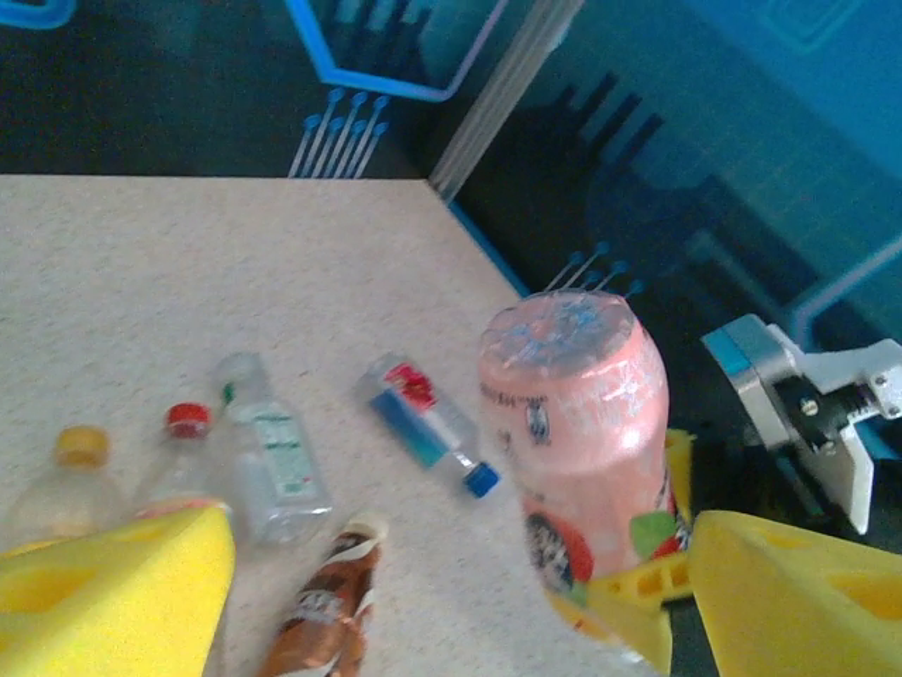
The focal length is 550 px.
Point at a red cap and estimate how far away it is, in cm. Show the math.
Location: (189, 419)
Endpoints: (188, 402), (188, 437)
Span in pixels = 437 - 402 = 35 px
Real span ≈ 2.6 cm
Distance from the camera = focal length × real span / span in pixels = 550 × 2.6 / 35 = 40.9 cm
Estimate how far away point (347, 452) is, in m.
0.500
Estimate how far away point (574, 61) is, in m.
0.738
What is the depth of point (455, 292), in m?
0.749
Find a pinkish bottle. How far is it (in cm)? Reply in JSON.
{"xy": [571, 370], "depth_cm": 17.1}
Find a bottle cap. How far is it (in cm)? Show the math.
Location: (82, 444)
Endpoints: (81, 426), (81, 466)
Span in pixels = 466 - 426 = 40 px
Real span ≈ 2.6 cm
Distance from the camera = focal length × real span / span in pixels = 550 × 2.6 / 40 = 35.8 cm
